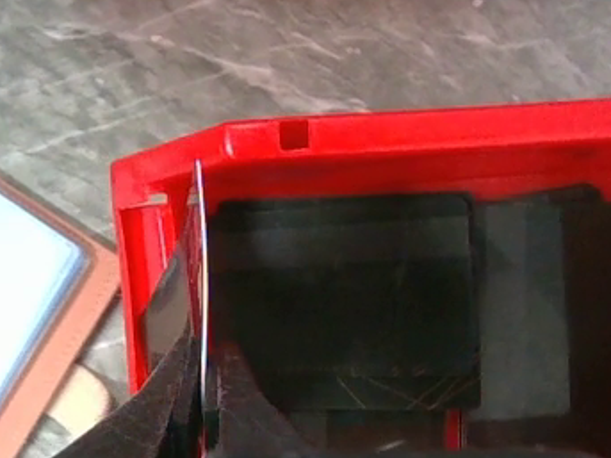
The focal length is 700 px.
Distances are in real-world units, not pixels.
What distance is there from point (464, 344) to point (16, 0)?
0.191 meters

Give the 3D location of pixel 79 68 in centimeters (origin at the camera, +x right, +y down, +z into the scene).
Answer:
(-8.0, -5.6, 24.3)

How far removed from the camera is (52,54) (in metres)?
0.242

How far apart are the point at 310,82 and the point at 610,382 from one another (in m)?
0.139

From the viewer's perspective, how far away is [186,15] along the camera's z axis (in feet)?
0.802

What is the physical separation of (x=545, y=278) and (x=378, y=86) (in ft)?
0.276

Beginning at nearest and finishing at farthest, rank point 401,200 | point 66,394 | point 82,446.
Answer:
1. point 82,446
2. point 401,200
3. point 66,394

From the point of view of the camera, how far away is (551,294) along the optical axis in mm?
229

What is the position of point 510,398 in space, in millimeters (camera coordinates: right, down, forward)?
(65, 54, 228)

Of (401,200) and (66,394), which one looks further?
(66,394)

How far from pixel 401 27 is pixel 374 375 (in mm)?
118

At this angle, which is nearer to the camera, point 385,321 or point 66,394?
point 385,321

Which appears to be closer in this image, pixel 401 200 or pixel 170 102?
pixel 401 200

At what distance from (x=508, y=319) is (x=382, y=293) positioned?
44 millimetres

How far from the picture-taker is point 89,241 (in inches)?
9.41

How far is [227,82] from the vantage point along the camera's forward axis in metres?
0.245

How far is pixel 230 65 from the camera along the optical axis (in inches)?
9.64

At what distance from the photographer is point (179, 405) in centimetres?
10.2

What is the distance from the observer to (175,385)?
111mm

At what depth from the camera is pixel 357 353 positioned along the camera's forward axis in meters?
0.216

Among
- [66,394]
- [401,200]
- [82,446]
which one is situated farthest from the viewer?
[66,394]

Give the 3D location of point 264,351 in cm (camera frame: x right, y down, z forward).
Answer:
(-1.3, 3.8, 21.4)
